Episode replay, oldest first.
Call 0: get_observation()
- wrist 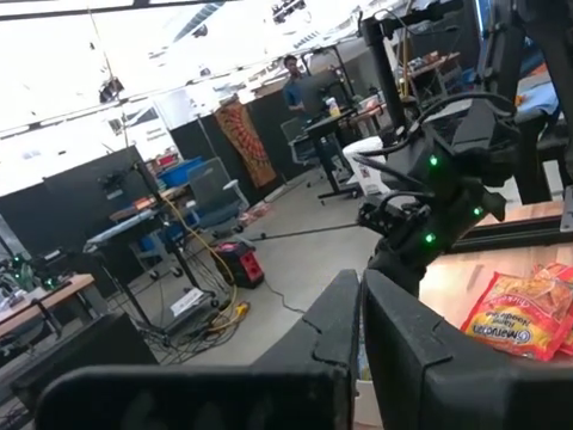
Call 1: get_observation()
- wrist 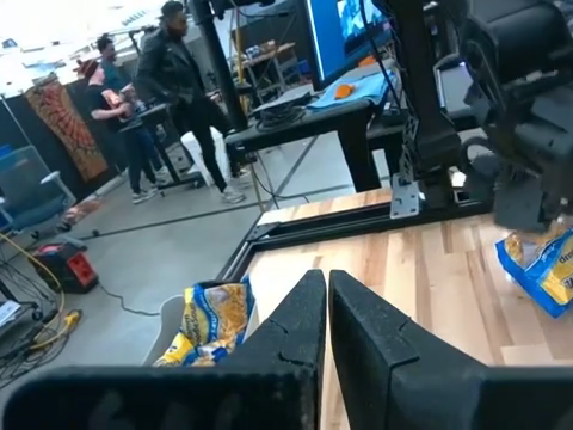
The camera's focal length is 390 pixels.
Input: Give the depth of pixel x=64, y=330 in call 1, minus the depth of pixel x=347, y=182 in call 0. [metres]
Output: -2.16 metres.
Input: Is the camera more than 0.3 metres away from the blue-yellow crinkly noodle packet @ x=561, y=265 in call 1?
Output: Yep.
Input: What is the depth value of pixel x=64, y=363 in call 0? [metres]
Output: 2.09 metres.
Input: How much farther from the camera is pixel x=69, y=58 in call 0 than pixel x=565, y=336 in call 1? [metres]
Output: 3.81 metres.
